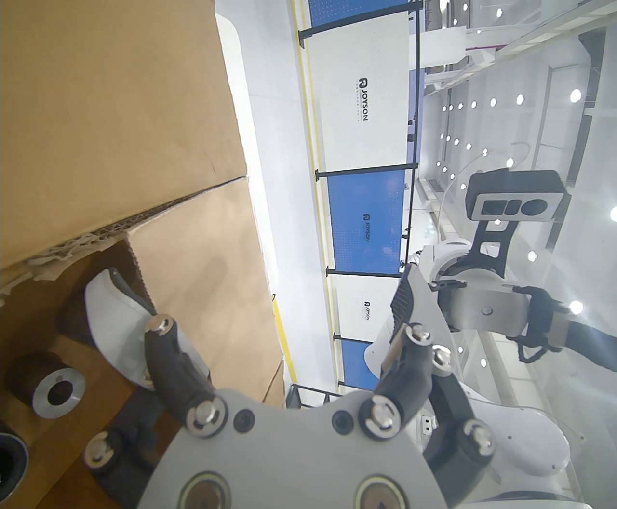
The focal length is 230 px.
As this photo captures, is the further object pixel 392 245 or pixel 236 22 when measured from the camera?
pixel 392 245

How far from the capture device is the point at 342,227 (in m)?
3.22

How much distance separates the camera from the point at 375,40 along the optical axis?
6.814 ft

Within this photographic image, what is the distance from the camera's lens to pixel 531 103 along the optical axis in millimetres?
3540

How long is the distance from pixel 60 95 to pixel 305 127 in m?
2.92

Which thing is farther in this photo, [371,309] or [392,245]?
[371,309]

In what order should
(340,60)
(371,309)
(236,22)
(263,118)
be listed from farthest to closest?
(371,309), (340,60), (263,118), (236,22)

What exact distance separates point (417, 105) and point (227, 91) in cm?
287.3

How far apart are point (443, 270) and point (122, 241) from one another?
12.21 inches

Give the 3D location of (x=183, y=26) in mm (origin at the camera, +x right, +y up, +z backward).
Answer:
(-58, 122, -112)

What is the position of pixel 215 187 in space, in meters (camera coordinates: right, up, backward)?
(-0.054, 0.048, -0.155)

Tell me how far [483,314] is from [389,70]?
111.44 inches

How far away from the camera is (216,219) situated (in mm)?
159

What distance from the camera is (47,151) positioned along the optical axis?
2.68 inches

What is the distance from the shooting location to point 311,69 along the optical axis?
2.42 m

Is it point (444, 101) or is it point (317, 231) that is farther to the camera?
point (444, 101)

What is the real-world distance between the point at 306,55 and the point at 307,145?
893mm

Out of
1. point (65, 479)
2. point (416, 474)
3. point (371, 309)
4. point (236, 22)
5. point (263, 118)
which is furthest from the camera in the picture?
point (371, 309)

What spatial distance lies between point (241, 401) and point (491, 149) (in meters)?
6.57

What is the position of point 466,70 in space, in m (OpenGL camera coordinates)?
(3.356, 3.679, -4.158)

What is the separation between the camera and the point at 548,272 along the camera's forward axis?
3.87 m

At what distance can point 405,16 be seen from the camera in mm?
1908

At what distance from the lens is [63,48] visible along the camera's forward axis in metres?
0.07
